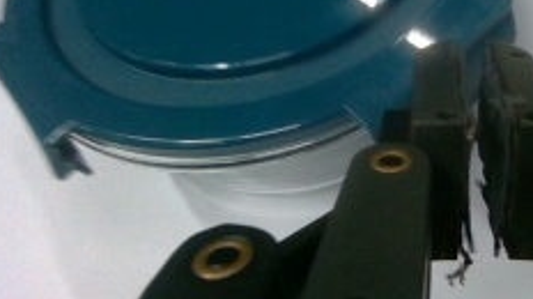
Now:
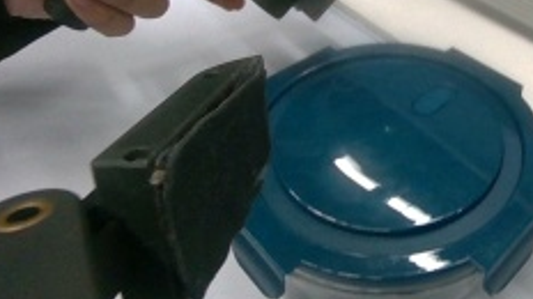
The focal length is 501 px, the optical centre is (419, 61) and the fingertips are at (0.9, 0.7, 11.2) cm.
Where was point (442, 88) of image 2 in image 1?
out of view
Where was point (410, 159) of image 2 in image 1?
out of view
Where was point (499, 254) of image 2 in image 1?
[398, 90]
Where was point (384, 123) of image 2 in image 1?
out of view
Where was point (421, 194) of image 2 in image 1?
[288, 8]
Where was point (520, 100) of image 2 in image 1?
out of view
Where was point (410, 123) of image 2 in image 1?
out of view
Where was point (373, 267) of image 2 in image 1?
[191, 127]
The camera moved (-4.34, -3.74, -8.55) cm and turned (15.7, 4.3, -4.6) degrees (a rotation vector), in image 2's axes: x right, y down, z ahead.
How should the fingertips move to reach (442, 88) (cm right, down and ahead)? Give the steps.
Same point in image 1: out of view, so can't triangulate
Depth by eye ≈ 26.0 cm
Right of the camera = (x - centre x) · depth / focal length = (442 - 419) · 26.0 / 501 = 1.2 cm
Down from the camera = (y - centre y) · depth / focal length = (88 - 61) · 26.0 / 501 = 1.4 cm
Offset = (right, down, depth) - fingertips = (1.2, 1.4, 26.0) - (0.9, 0.7, 11.2) = (0.3, 0.7, 14.8) cm
Between the fingers? no
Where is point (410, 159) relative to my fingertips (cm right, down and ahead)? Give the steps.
Same point in image 1: out of view, so can't triangulate
Depth by eye ≈ 22.1 cm
Right of the camera = (x - centre x) · depth / focal length = (410 - 419) · 22.1 / 501 = -0.4 cm
Down from the camera = (y - centre y) · depth / focal length = (159 - 61) · 22.1 / 501 = 4.3 cm
Offset = (right, down, depth) - fingertips = (-0.4, 4.3, 22.1) - (0.9, 0.7, 11.2) = (-1.3, 3.6, 10.9) cm
Between the fingers? no
